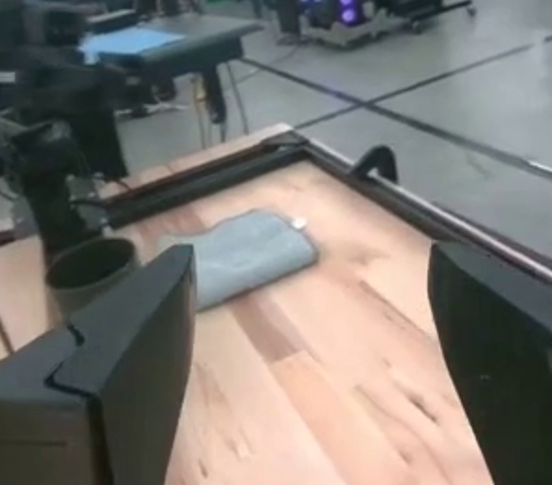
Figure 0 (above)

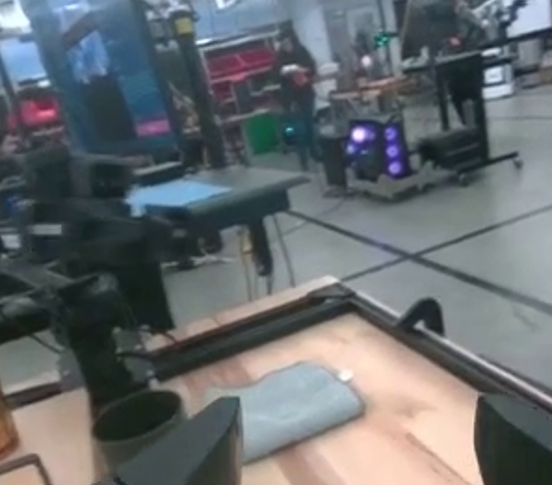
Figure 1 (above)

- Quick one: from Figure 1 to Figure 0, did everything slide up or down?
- up
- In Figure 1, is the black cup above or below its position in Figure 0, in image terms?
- below
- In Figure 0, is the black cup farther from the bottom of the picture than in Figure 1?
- yes
